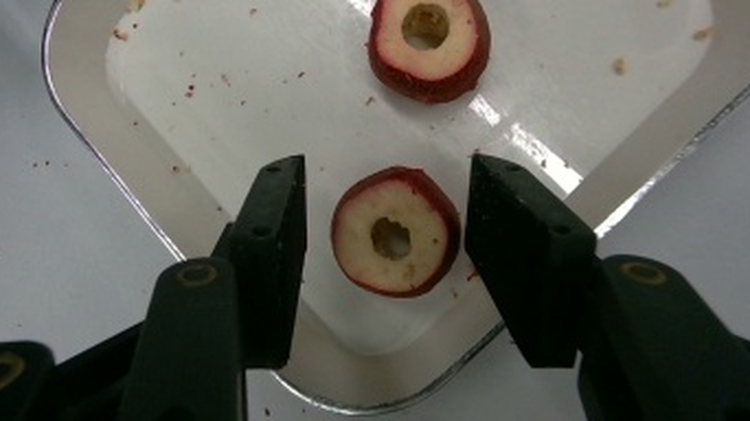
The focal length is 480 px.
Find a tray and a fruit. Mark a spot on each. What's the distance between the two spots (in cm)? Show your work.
Tray: at (748, 60), depth ≈ 10.1 cm
Fruit: at (393, 231), depth ≈ 11.1 cm
Difference across the image ≈ 8.4 cm
Depth difference = 11.1 - 10.1 = 1.0 cm
Total distance = sqrt(difference across the image^2 + depth difference^2) = sqrt(8.4^2 + 1.0^2) = 8.5 cm
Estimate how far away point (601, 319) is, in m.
0.062
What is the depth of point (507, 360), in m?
0.121
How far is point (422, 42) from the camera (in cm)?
11.5
